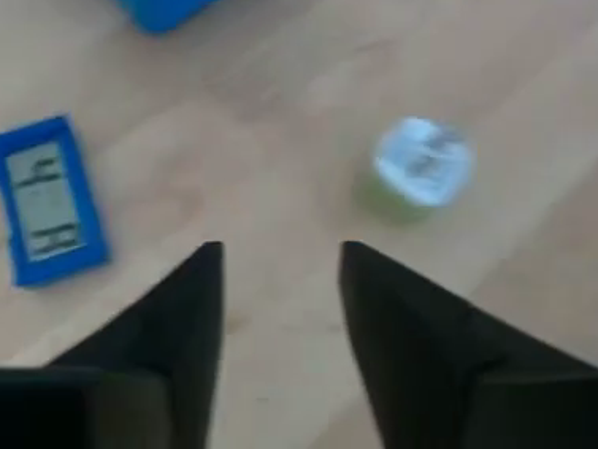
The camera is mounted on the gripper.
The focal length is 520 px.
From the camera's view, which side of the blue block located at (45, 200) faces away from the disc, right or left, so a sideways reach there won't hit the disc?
left

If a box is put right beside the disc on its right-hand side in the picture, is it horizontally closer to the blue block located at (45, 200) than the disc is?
no

